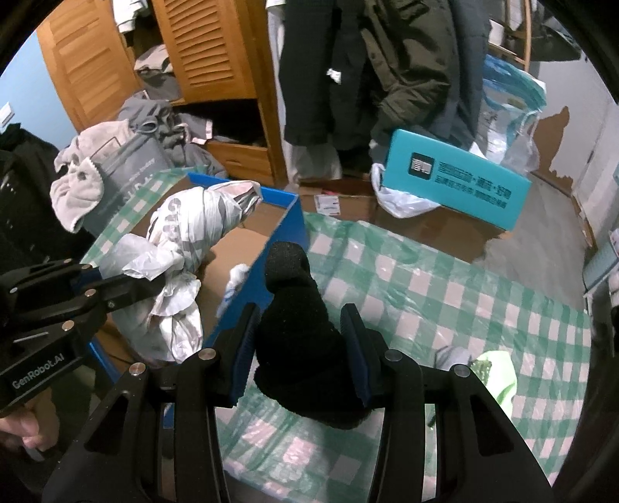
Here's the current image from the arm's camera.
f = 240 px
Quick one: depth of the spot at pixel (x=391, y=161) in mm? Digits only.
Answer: 458
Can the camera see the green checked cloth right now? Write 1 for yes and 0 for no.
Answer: 1
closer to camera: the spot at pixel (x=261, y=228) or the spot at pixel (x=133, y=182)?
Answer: spot at pixel (x=261, y=228)
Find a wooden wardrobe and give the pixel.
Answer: (x=201, y=70)
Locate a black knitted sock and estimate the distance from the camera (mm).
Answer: (x=298, y=325), 94 mm
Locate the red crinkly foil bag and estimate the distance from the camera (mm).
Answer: no red crinkly foil bag in view
